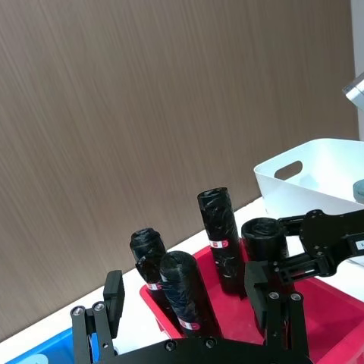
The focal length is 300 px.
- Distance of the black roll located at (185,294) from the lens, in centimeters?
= 30.4
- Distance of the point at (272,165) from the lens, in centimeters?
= 62.6
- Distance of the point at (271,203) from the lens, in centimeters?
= 59.1
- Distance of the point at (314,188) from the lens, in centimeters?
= 67.6
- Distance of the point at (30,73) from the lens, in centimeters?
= 45.8
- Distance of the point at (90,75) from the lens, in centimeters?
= 50.1
